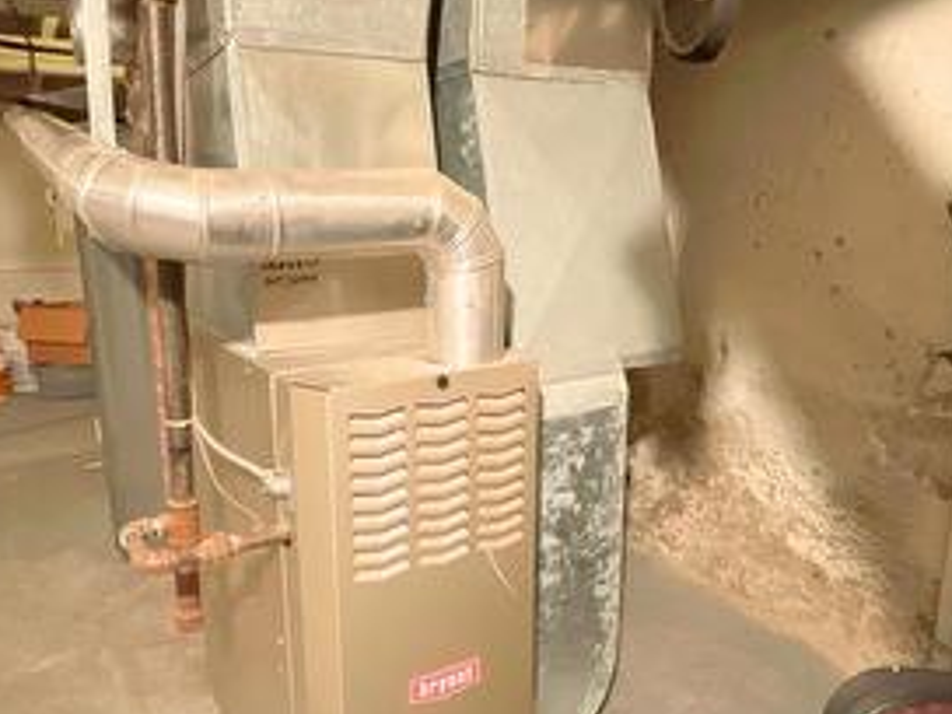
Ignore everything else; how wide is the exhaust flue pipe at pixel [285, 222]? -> 0.14 m.
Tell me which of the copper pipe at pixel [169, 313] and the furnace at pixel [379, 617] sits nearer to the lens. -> The furnace.
